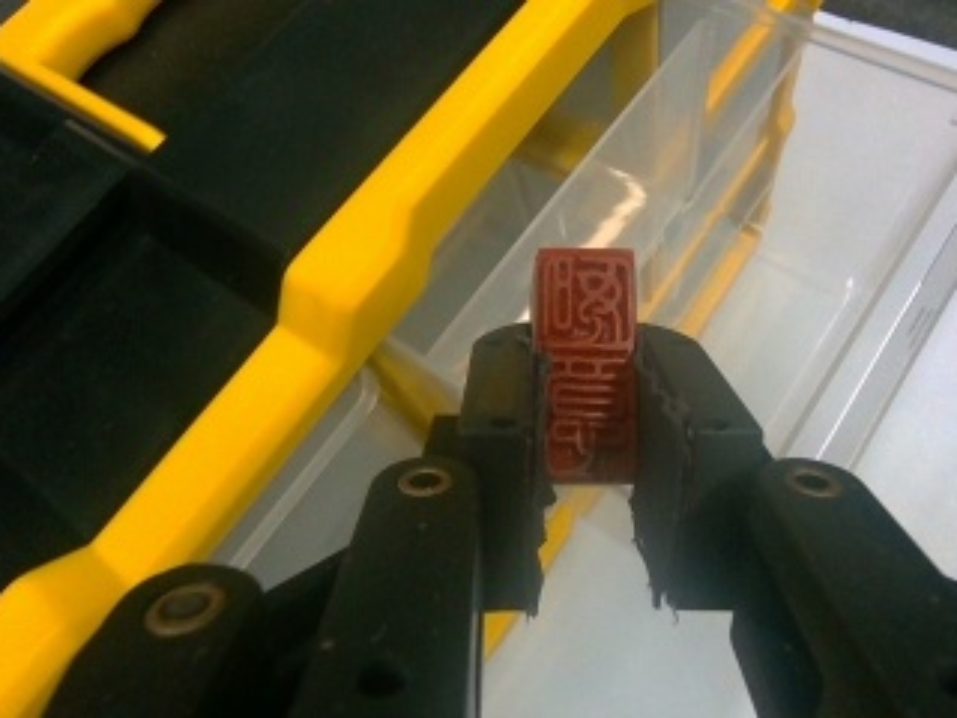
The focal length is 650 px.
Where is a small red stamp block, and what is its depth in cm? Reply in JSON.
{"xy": [584, 276], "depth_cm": 10.6}
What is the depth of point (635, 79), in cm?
20.4
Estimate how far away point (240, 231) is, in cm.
12.4
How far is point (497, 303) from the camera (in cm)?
14.5
